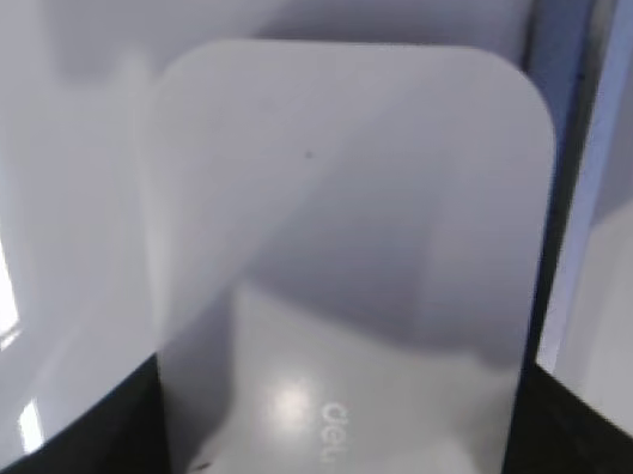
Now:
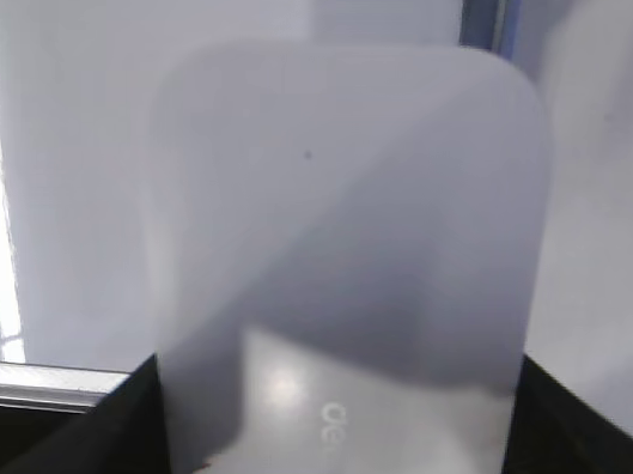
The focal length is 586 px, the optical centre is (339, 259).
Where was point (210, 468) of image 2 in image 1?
moved
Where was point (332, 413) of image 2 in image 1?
moved
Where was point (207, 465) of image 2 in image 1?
moved
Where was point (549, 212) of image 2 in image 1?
out of view
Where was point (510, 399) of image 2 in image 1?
on the gripper
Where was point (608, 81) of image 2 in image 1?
out of view
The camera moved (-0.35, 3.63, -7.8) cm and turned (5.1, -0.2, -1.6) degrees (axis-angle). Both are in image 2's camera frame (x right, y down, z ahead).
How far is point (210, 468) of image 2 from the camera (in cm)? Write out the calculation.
Same point in image 1: it moved, so can't triangulate
Estimated depth: about 10.5 cm
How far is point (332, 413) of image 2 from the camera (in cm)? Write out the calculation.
Same point in image 1: it moved, so can't triangulate
Estimated depth: about 10.1 cm
